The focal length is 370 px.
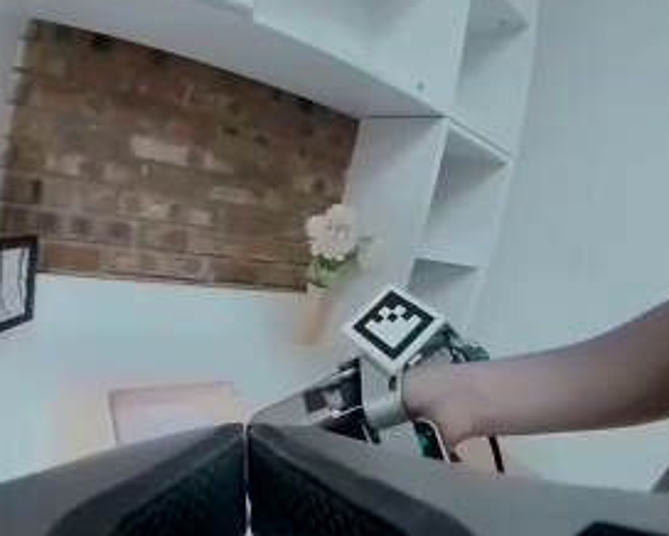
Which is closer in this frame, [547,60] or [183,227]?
[183,227]

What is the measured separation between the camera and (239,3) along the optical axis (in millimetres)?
360

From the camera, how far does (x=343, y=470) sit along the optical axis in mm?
82

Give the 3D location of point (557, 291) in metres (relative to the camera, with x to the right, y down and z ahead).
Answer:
(0.551, 0.061, 0.895)

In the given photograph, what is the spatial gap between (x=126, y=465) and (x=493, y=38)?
109.5 cm

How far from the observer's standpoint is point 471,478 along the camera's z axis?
79 mm

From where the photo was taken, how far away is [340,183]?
37.25 inches

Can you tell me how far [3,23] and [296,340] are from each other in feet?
2.491

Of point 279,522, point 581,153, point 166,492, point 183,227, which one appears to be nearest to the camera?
point 166,492

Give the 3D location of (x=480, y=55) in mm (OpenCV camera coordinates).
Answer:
(396, -533, 875)

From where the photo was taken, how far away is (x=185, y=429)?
421mm

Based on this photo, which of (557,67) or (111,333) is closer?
(111,333)

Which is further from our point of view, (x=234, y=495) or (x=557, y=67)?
(x=557, y=67)

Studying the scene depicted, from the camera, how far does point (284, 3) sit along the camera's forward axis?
640mm

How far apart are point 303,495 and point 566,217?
1.011 meters

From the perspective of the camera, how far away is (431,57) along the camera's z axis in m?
0.663

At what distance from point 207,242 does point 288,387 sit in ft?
1.192

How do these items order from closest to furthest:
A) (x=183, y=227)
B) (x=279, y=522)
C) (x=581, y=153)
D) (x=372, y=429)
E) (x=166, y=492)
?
(x=166, y=492) < (x=279, y=522) < (x=372, y=429) < (x=183, y=227) < (x=581, y=153)

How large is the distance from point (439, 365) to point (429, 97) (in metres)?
0.494

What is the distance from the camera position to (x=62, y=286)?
1.762 ft

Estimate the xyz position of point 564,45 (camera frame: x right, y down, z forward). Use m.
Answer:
(0.657, -0.585, 0.885)

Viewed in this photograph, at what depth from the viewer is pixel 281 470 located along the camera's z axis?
90 mm

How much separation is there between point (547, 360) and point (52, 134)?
2.506 ft
